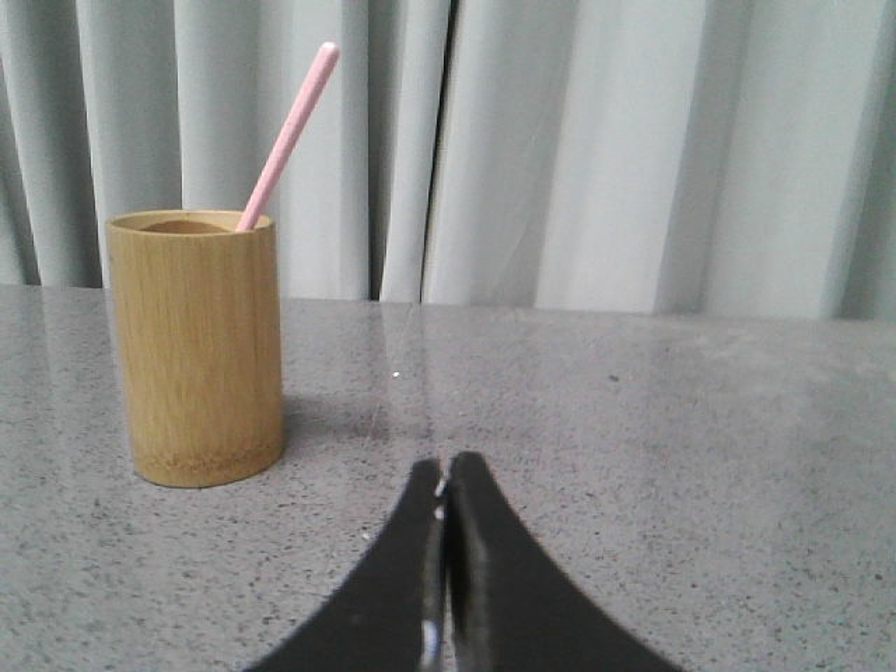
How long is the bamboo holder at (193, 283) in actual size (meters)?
It's 0.148 m long.

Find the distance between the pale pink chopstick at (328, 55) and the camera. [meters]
Maybe 0.292 m.

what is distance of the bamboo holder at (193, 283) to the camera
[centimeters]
Roughly 31.4 cm.

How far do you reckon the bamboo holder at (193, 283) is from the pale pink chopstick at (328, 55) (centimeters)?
~11.7 cm

